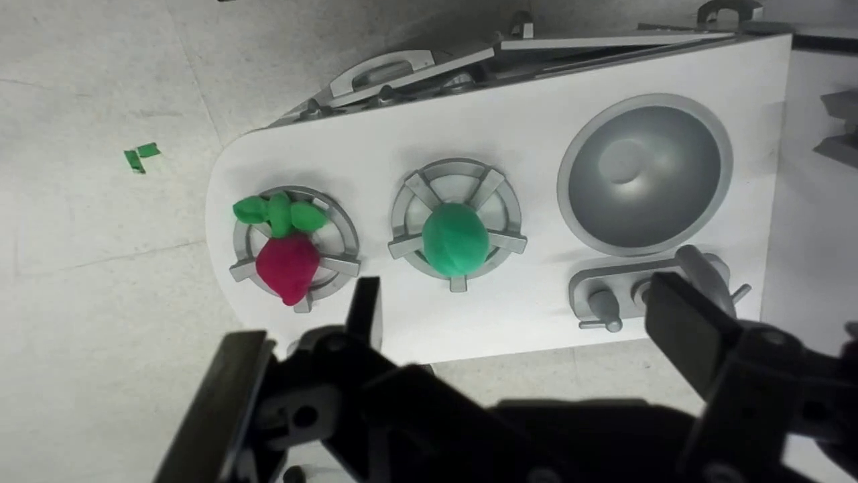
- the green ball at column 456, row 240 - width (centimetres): 6.3
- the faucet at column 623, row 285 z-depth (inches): 20.0
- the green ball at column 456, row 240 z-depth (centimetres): 44.0
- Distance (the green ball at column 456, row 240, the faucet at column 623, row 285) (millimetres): 193
